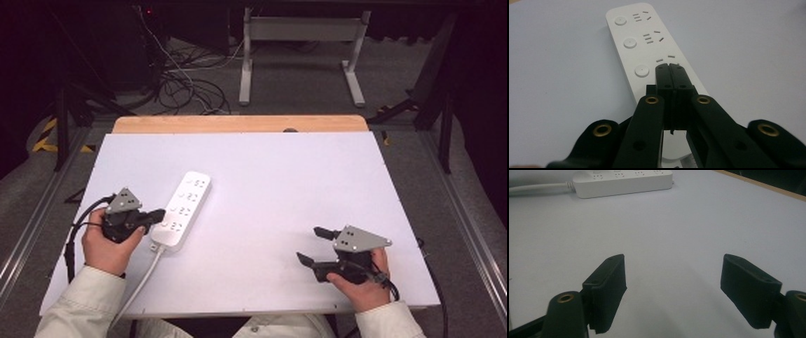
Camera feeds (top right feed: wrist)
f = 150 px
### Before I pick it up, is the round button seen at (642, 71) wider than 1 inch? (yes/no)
No

